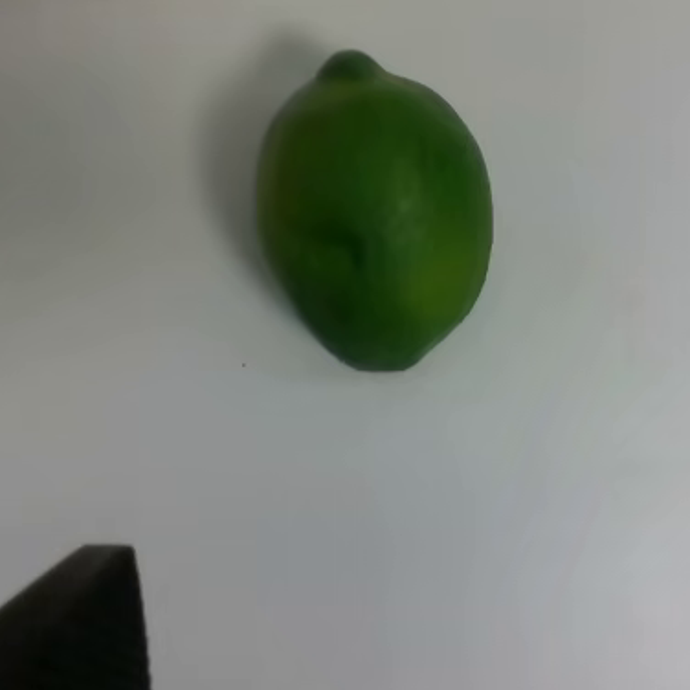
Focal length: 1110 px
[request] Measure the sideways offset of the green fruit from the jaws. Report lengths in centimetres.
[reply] 2.8 to the left
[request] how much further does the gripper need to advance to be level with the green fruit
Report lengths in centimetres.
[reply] 18.1
